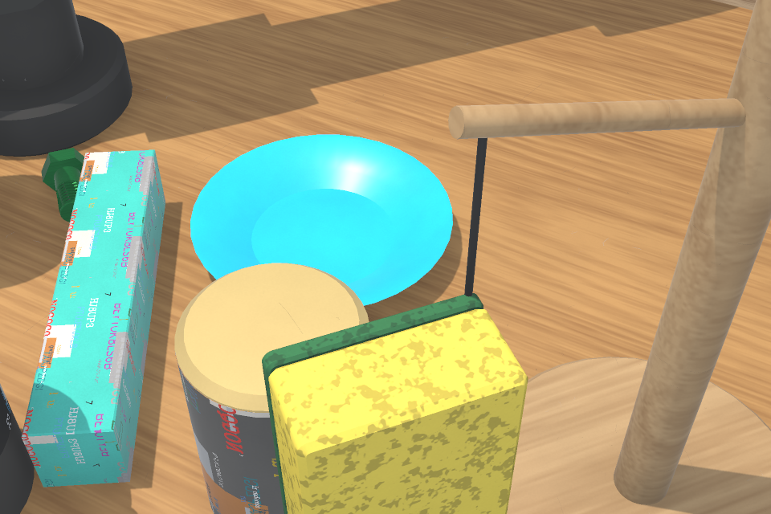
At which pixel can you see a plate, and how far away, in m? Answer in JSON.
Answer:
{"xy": [325, 213], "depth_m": 0.572}

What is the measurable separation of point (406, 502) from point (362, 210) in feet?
0.972

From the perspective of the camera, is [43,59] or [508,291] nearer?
[508,291]

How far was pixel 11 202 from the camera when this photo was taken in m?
0.584

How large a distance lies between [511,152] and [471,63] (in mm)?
102

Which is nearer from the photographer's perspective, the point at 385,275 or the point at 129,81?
the point at 385,275

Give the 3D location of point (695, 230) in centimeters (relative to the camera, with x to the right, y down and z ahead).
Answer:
(10.2, -0.9, 32.2)

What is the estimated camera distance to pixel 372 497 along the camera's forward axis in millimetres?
287

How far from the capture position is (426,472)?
28.9 centimetres

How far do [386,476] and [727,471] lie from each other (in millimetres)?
220

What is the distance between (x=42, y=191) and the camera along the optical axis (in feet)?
1.941

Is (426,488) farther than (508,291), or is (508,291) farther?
(508,291)

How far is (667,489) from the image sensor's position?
1.393 ft

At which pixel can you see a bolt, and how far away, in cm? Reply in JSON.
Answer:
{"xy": [63, 177], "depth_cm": 57.0}

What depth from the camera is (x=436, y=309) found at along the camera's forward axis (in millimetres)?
293

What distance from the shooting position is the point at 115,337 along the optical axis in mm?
456

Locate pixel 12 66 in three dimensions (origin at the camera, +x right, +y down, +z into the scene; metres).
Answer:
(-0.225, -0.115, 0.593)

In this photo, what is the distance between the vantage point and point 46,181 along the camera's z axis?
1.902ft

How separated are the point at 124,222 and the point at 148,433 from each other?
0.374ft
